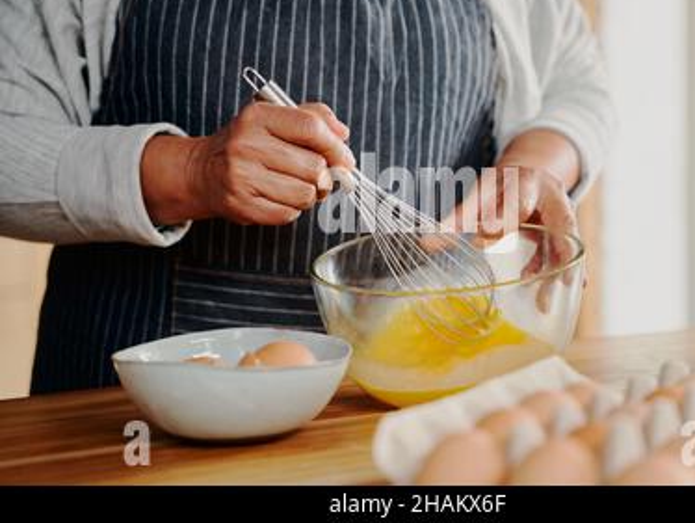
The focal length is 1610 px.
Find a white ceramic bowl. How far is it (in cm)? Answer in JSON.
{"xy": [229, 384], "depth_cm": 99.5}
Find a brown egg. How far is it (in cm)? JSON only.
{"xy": [558, 466], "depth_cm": 85.1}
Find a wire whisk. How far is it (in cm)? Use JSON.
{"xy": [415, 248], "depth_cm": 118.1}
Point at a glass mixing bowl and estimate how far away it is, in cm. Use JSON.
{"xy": [452, 348], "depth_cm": 108.7}
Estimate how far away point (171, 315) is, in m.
1.392
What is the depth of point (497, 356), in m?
1.098
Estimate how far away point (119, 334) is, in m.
1.399
